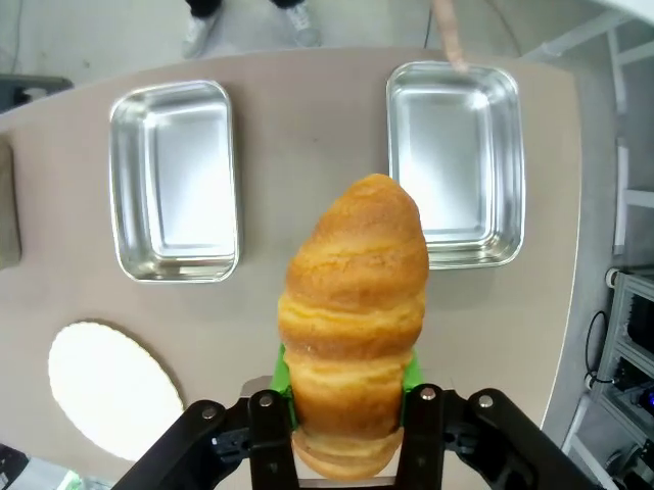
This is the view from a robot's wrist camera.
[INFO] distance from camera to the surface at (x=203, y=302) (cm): 38.8
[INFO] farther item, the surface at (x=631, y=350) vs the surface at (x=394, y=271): surface at (x=631, y=350)
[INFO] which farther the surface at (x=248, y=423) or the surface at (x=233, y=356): surface at (x=233, y=356)
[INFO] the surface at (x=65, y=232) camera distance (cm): 37.7
